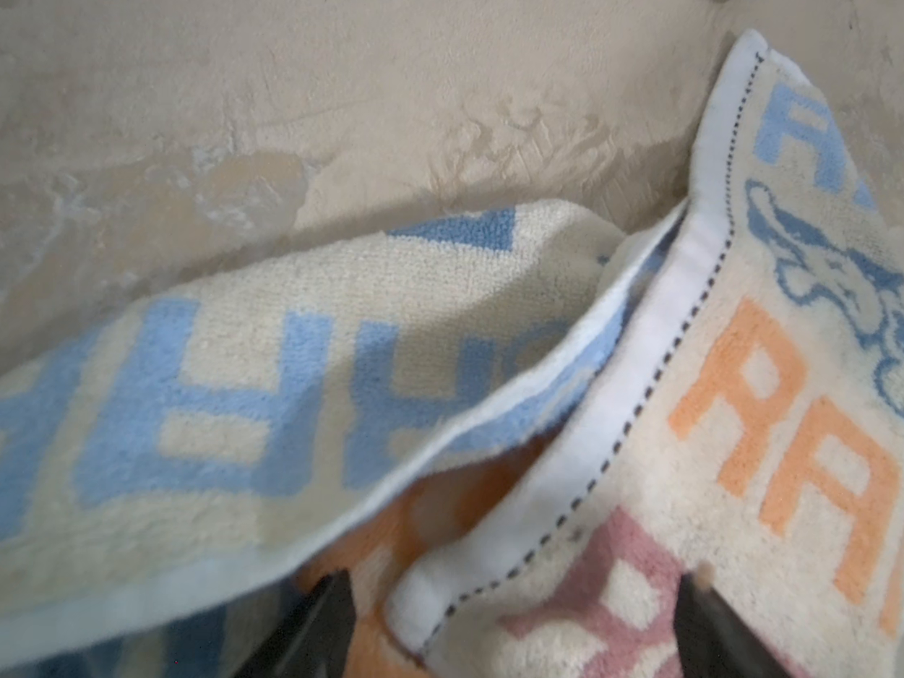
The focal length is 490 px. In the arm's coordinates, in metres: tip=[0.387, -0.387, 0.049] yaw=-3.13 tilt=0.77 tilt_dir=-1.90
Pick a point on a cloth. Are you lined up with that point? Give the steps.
Cloth: at (732, 452)
Where the gripper would land, going straight down: (496, 541)
Error right in the image ≈ 0.064 m
Error up in the image ≈ 0.015 m
Image right, in the arm's axes = (cos(yaw), sin(yaw)) = (cos(-3.13), sin(-3.13)) = (-1.000, -0.012)
Image up, in the arm's axes = (-sin(yaw), cos(yaw)) = (0.012, -1.000)
Move = error right × image right + error up × image up = 0.064 × (-1.000, -0.012) + 0.015 × (0.012, -1.000) = (-0.064, -0.016) m
New position = tip + move = (0.387, -0.387) + (-0.064, -0.016) = (0.323, -0.403) m
Distance to move = √((-0.064)² + (-0.016)²) = 0.066 m
Lined up (within 0.02 m)? 0.066 ≥ 0.02, so no
